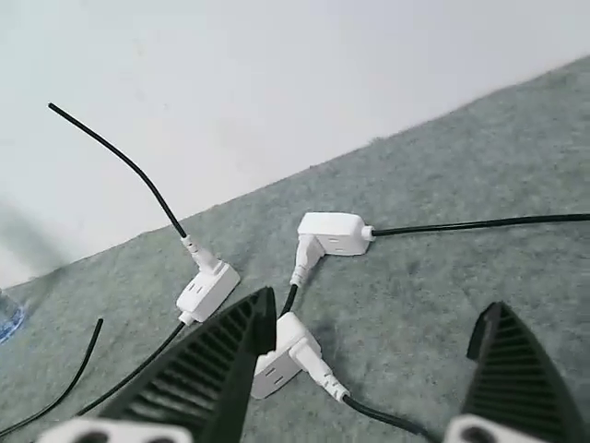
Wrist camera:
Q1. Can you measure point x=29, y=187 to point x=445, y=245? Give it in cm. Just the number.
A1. 46.2

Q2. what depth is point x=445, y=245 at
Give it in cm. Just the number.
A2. 26.5

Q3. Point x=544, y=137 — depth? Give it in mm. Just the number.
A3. 293

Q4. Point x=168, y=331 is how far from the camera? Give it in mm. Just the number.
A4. 343

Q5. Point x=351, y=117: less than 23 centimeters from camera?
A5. No.

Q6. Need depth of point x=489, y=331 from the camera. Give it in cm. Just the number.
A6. 10.4

